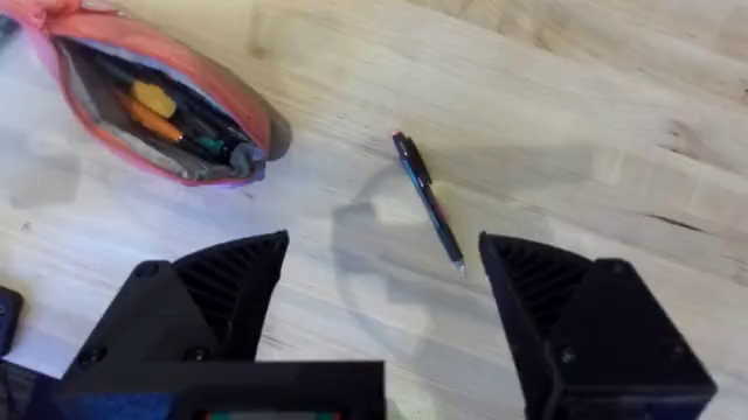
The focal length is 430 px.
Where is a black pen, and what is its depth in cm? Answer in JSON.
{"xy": [429, 201], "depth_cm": 38.6}
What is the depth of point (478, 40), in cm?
37.6
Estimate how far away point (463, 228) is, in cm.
39.2
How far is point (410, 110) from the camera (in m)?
0.38
